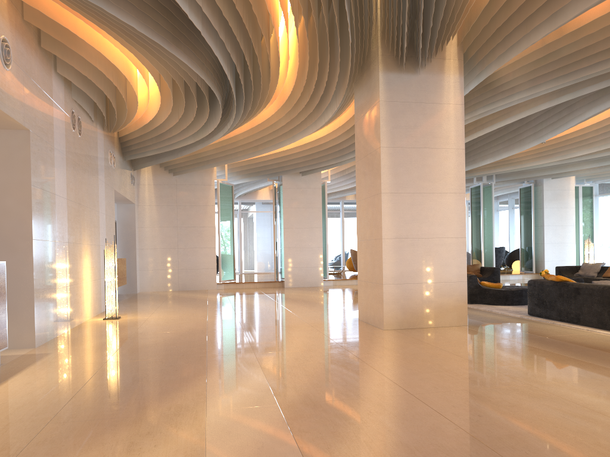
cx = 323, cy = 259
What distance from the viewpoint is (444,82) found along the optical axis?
24.2 feet

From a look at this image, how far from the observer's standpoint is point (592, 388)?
13.1ft

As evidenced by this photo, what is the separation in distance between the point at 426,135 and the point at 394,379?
408 centimetres

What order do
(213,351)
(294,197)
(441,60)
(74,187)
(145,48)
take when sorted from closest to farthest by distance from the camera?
1. (213,351)
2. (145,48)
3. (441,60)
4. (74,187)
5. (294,197)

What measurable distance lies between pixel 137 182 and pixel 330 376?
42.9ft

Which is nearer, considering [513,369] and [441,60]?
[513,369]

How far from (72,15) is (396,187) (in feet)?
15.4

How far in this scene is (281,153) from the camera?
49.2 ft

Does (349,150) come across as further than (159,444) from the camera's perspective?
Yes

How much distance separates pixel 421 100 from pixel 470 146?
25.8 feet

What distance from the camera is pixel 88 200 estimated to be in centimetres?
930

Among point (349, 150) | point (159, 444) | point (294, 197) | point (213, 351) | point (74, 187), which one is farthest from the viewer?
point (294, 197)

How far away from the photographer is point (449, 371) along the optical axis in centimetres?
470

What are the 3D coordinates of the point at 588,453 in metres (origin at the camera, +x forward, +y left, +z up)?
(2.76, -1.38, -1.01)

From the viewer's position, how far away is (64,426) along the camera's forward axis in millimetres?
3359

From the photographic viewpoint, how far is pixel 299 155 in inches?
578

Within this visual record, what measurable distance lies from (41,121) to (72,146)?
1.54 m

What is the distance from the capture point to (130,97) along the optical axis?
11.1 metres

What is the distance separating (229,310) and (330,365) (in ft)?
18.1

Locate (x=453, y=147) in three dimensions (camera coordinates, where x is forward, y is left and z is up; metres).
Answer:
(7.42, -1.83, 1.57)

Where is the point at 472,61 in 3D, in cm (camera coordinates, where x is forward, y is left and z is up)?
(753, -212, 282)

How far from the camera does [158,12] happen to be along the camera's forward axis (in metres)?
5.87

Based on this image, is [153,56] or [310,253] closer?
[153,56]
